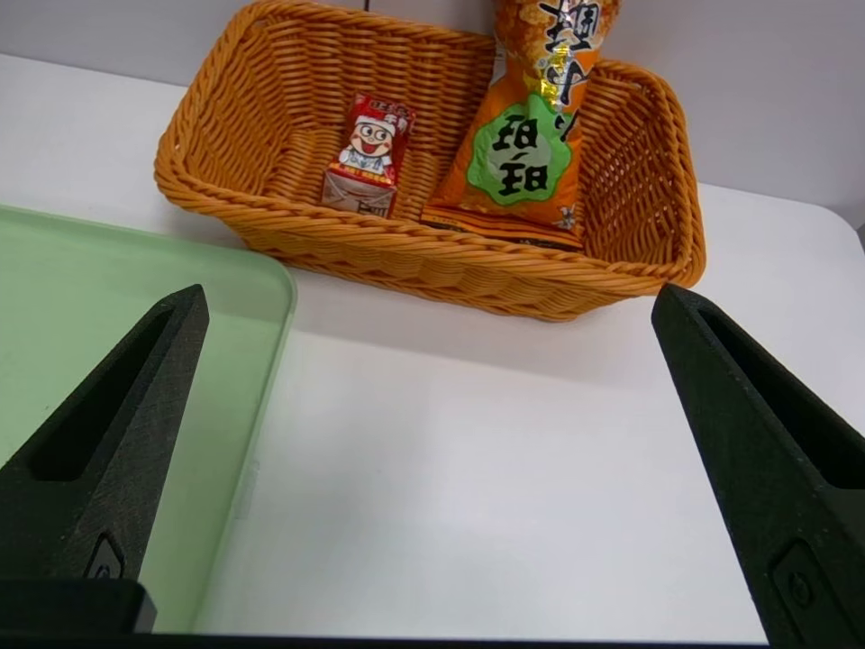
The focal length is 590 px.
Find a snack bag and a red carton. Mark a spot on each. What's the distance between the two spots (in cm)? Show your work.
Snack bag: at (527, 153), depth ≈ 34.8 cm
Red carton: at (368, 153), depth ≈ 36.6 cm
Gap across the image ≈ 9.5 cm
Depth gap = 36.6 − 34.8 = 1.8 cm
Straight-line distance = √(gap across the image² + depth gap²) = √(9.5² + 1.8²) = 9.7 cm
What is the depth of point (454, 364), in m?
0.355
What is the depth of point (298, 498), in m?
0.304
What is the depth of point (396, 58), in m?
0.407
